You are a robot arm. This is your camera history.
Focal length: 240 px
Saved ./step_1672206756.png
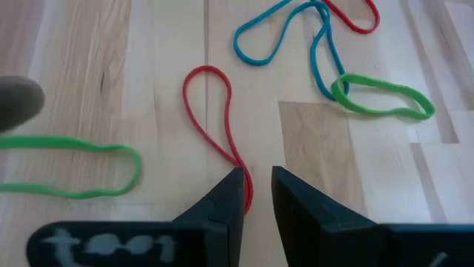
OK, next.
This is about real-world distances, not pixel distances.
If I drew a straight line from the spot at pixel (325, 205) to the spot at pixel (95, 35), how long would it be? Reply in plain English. The segment joining the spot at pixel (325, 205) and the spot at pixel (95, 35) has a length of 145 mm.
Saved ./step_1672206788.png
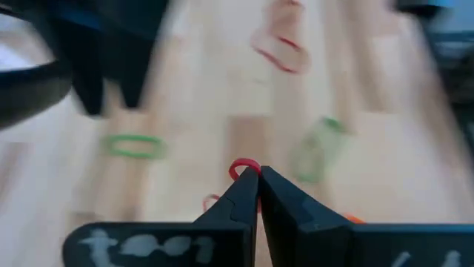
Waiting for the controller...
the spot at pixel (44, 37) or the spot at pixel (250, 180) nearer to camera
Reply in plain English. Depth-wise, of the spot at pixel (44, 37) and the spot at pixel (250, 180), the nearer is the spot at pixel (250, 180).
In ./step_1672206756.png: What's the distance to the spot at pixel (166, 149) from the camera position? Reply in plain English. The range from the camera to the spot at pixel (166, 149) is 121 mm.
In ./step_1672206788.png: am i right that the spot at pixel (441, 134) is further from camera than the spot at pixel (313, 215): Yes.
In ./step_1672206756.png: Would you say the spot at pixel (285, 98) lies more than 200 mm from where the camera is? No.
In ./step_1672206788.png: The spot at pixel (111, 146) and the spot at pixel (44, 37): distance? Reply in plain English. As the crow flies, the spot at pixel (111, 146) to the spot at pixel (44, 37) is 192 mm.
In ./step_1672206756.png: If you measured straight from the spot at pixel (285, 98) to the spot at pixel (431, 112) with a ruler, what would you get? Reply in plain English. A string stretched from the spot at pixel (285, 98) to the spot at pixel (431, 112) would measure 107 mm.
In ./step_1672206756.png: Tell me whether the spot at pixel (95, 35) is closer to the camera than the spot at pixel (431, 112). Yes.
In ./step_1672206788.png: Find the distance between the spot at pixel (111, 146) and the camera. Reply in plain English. The distance between the camera and the spot at pixel (111, 146) comes out to 288 mm.
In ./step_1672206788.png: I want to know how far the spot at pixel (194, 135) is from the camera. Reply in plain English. The distance from the camera to the spot at pixel (194, 135) is 278 mm.
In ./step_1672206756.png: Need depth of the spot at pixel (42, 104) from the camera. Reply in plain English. The scene depth at the spot at pixel (42, 104) is 115 mm.
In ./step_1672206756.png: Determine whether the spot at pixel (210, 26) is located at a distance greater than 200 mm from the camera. No.
